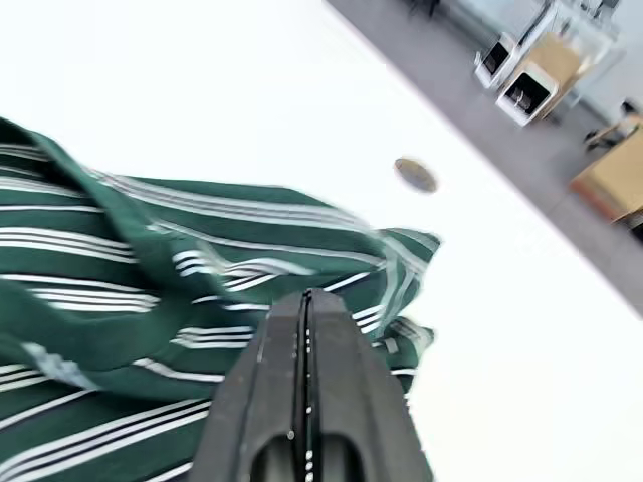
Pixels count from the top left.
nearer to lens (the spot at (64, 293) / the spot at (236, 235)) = the spot at (64, 293)
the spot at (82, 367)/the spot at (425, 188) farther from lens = the spot at (425, 188)
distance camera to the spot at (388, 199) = 28.5 cm
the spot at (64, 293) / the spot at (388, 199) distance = 24.5 cm
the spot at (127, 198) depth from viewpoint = 18.6 cm
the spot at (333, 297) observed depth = 8.9 cm
